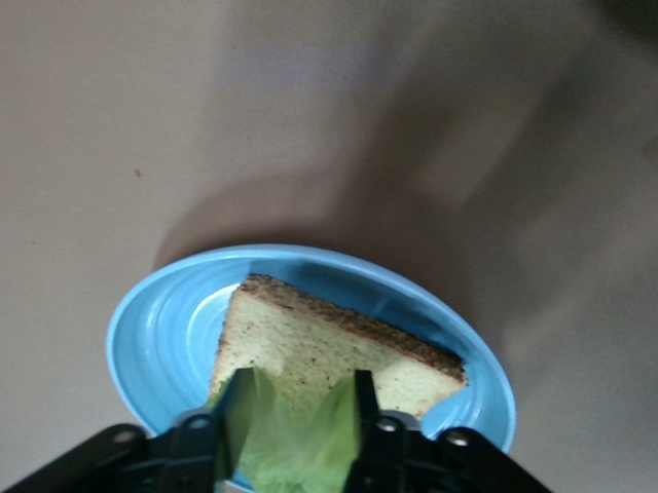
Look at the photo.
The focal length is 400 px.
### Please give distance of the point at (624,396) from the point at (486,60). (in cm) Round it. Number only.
17

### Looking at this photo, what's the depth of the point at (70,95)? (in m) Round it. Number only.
0.15

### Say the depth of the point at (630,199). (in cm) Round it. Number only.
14

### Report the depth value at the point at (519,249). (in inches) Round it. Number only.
6

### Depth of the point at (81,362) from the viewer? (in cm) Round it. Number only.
25

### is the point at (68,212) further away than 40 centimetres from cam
No

